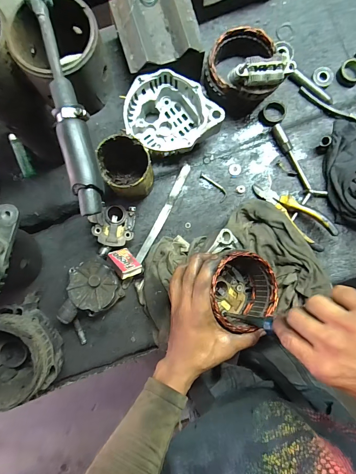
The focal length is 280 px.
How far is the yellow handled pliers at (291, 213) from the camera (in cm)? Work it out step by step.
Edges: (252, 186), (323, 250)
True size parallel to the image plane ~ 16.4 cm
Size in the image = sqrt((323 - 252)**2 + (250 - 186)**2) = 96 px
Depth = focal length * true size / size in the image = 280 * 16.4 / 96 = 47.8 cm
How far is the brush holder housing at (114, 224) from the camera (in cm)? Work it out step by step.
Edges: (87, 219), (135, 219)
True size parallel to the image plane ~ 8.3 cm
Size in the image = 135 - 87 = 48 px
Depth = focal length * true size / size in the image = 280 * 8.3 / 48 = 48.4 cm
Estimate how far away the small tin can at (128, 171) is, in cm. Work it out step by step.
Edges: (125, 134), (125, 199)
True size parallel to the image plane ~ 10.0 cm
Size in the image = 199 - 134 = 65 px
Depth = focal length * true size / size in the image = 280 * 10.0 / 65 = 43.1 cm
